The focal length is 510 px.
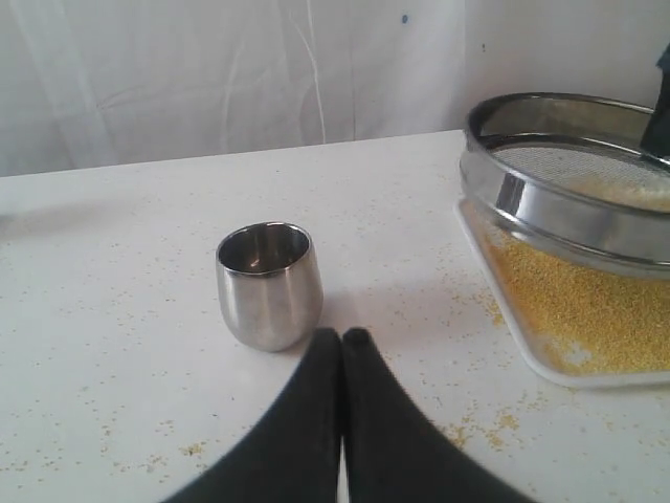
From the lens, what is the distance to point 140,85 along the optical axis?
752 mm

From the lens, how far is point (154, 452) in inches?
12.20

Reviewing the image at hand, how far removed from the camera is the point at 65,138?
2.559ft

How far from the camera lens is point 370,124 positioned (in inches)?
31.78

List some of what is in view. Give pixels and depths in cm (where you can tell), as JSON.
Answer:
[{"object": "small steel cup", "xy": [267, 283], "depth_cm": 33.2}, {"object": "tray", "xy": [544, 362], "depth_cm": 35.2}, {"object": "sieve", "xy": [565, 199]}]

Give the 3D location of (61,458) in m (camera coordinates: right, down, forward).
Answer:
(-0.162, 0.137, 0.310)

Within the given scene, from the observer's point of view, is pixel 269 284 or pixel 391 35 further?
pixel 391 35

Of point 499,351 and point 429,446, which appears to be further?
point 499,351

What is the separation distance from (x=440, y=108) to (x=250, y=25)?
30.6 centimetres

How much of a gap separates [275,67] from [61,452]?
582mm

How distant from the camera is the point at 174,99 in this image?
0.765 metres

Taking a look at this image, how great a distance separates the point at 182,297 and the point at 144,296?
3.4cm

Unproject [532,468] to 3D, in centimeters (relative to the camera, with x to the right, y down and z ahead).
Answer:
(10.9, 13.2, 28.7)

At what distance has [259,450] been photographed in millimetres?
71

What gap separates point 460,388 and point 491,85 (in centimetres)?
57.2

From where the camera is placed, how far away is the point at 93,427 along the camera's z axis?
1.077ft

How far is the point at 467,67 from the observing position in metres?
0.769

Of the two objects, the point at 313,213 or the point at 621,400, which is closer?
the point at 621,400
